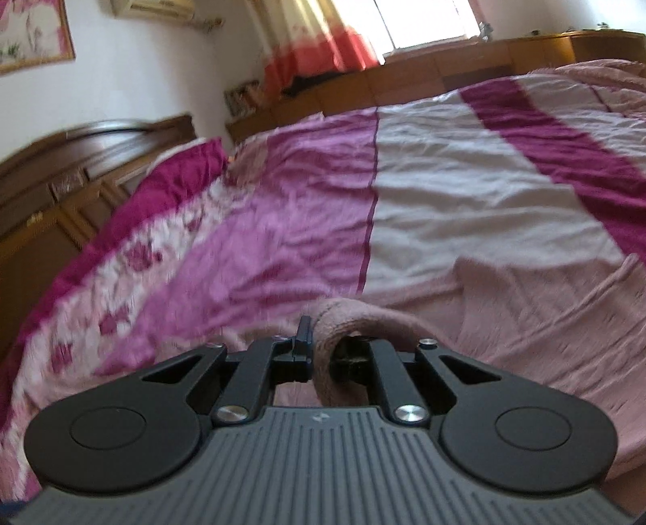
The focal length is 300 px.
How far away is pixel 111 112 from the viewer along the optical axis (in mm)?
1189

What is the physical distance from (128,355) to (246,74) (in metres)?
2.655

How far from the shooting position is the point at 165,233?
0.795 meters

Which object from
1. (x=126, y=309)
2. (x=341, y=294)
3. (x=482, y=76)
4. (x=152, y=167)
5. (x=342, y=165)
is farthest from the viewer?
(x=482, y=76)

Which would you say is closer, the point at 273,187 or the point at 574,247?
the point at 574,247

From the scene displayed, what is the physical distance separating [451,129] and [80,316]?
957 millimetres

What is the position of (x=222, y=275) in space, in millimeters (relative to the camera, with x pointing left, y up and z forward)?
(162, -37, 471)

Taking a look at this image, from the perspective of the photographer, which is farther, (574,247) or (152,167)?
(152,167)

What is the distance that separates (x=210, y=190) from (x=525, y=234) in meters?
1.051

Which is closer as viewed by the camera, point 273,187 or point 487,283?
point 487,283

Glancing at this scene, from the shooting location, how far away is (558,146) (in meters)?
0.401

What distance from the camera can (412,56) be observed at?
1784 mm

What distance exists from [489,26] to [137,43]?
2623mm

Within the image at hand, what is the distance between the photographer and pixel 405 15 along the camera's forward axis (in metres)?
1.982

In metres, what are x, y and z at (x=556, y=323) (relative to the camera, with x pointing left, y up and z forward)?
(-0.175, -0.053, 0.171)

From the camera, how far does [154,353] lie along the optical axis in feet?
1.157

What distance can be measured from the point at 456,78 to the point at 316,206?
1917 millimetres

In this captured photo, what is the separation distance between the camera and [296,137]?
3.372ft

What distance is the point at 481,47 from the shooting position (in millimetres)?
1610

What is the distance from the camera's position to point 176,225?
2.789 ft

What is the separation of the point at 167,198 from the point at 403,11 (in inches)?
99.75

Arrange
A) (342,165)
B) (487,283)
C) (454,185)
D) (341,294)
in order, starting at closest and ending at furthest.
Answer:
1. (487,283)
2. (341,294)
3. (454,185)
4. (342,165)

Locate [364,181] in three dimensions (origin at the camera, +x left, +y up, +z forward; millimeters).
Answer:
(-84, 142, 594)
